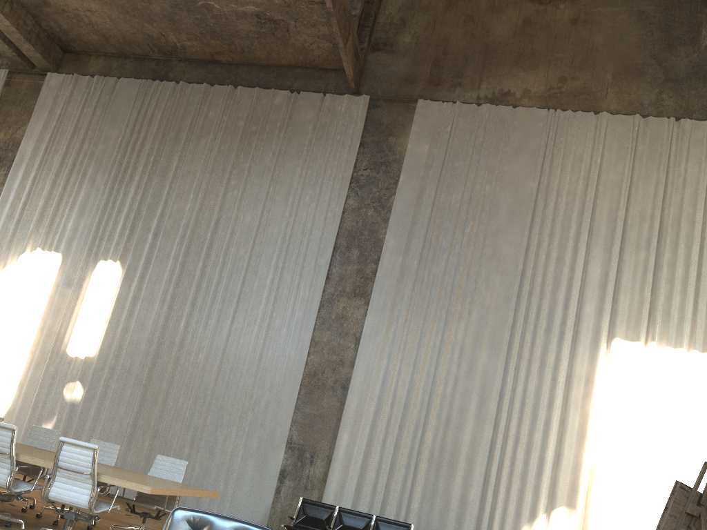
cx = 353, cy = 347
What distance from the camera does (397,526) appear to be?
9168 millimetres

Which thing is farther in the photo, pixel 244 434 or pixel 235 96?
pixel 235 96

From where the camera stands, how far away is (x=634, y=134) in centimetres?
1086

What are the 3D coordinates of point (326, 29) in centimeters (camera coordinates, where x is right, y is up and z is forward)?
(-51, 606, 1158)

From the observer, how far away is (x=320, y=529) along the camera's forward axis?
925cm

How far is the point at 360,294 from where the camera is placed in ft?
36.9

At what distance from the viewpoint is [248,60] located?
42.6 feet

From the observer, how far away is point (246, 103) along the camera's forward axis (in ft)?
41.5

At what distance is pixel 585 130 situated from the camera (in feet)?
36.4

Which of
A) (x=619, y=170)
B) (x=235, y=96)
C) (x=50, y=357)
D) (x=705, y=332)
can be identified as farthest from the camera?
(x=235, y=96)

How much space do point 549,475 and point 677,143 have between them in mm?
6285

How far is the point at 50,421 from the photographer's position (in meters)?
11.6

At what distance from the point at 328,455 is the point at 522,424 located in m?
3.33

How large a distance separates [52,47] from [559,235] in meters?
12.0

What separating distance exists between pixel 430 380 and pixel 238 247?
4.57 metres

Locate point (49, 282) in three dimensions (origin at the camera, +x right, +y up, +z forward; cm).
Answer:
(-622, 132, 1240)

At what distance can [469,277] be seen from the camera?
1077 cm

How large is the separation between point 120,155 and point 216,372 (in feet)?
17.8

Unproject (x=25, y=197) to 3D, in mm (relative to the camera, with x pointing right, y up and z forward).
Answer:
(-7063, 3228, 13053)

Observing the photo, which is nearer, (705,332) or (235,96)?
(705,332)

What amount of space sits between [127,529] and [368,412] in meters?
4.59

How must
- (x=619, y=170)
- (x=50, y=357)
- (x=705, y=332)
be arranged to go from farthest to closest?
(x=50, y=357) > (x=619, y=170) > (x=705, y=332)

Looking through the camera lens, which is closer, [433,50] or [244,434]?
[244,434]
